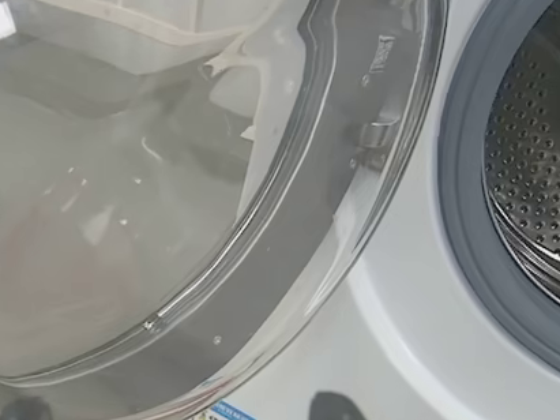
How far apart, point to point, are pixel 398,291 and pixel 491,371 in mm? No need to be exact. 94 mm
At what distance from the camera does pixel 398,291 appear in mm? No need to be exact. 553 mm
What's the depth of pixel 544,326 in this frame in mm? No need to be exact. 513 mm
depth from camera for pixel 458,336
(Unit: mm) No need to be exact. 543 mm
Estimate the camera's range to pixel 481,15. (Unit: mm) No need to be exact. 475 mm
